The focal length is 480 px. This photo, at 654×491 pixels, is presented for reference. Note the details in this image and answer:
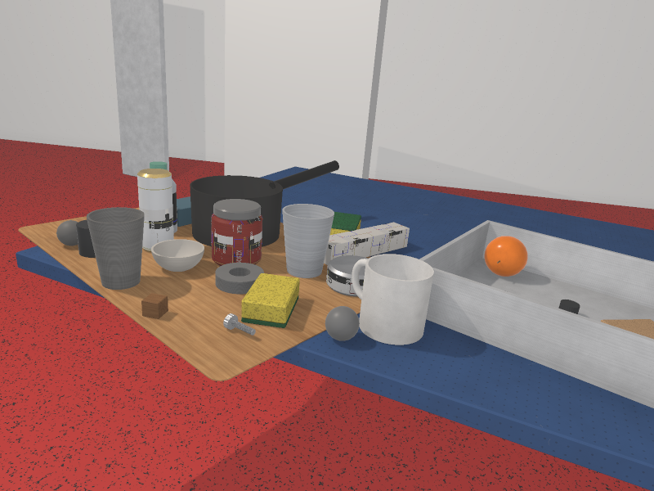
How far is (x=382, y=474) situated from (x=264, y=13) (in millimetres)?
1844

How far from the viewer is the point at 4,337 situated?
1.58 meters

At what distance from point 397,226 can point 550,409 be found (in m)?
0.48

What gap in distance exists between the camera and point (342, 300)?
0.70 m

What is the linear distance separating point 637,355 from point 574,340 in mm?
62

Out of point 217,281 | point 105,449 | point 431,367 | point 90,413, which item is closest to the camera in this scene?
point 431,367

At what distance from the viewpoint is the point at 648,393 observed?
523mm

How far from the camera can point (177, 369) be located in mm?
1498

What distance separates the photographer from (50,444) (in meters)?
1.18

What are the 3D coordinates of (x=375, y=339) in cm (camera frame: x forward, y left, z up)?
(60.6, -6.1, -11.8)

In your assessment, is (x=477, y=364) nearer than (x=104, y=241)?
Yes

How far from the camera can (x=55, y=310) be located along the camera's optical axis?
1.77 metres

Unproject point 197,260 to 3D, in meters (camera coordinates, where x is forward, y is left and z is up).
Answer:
(0.742, 0.200, -0.023)

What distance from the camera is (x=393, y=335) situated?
59.5 centimetres

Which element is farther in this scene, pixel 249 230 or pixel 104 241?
pixel 249 230

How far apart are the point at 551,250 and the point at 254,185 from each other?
22.41 inches

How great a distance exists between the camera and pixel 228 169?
7.842 feet
